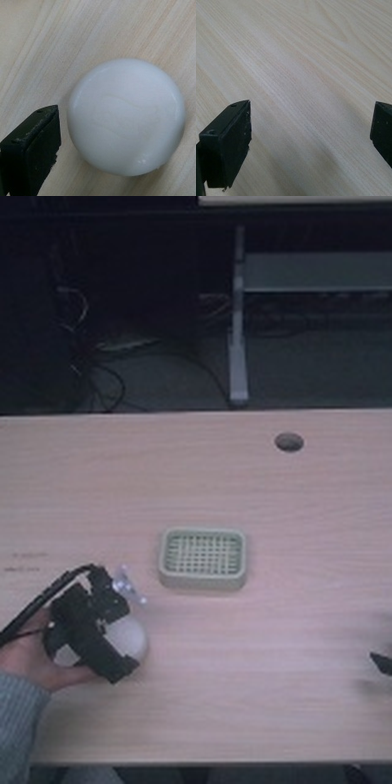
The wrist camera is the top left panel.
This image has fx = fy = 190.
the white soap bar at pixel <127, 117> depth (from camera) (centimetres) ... 9.6
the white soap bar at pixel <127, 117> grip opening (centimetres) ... 6.1
